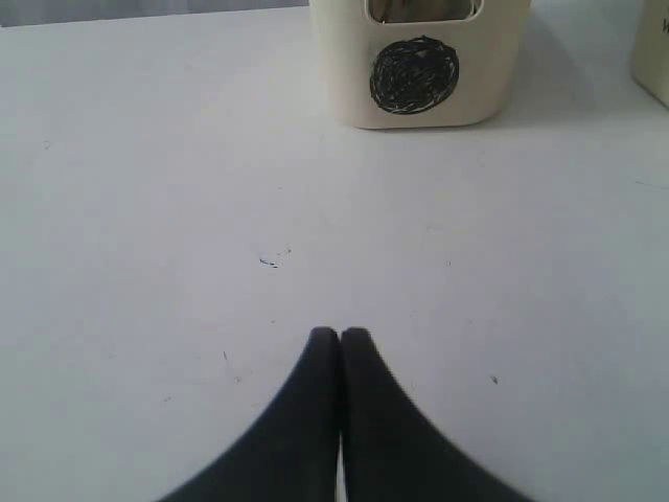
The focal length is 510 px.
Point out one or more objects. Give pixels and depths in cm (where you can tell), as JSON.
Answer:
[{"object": "cut-out handle", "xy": [420, 12]}, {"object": "cream circle tub", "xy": [418, 105], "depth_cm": 38.1}, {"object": "white worktop", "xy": [158, 209], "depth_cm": 34.8}]

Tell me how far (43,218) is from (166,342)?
0.152 m

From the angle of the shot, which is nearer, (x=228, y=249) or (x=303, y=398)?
(x=303, y=398)

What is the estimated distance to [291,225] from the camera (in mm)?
330

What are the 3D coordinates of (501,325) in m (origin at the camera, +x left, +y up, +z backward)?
(-0.085, -0.049, -0.261)

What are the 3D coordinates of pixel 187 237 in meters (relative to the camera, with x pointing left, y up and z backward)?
(0.091, -0.006, -0.325)

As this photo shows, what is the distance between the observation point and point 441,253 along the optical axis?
30.3 cm

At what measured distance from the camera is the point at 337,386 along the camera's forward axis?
90mm

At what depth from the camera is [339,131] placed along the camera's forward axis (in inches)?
16.23

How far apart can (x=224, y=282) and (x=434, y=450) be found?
0.235m

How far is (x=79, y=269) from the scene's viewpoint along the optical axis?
1.011ft

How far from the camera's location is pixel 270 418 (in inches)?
3.11

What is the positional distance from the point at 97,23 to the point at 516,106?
1.584 ft

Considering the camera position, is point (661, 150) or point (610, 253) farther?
point (661, 150)

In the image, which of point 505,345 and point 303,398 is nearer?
point 303,398

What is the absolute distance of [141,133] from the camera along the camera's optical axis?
0.423 metres

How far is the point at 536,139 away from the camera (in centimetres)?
38.9

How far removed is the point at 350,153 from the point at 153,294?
0.583 ft
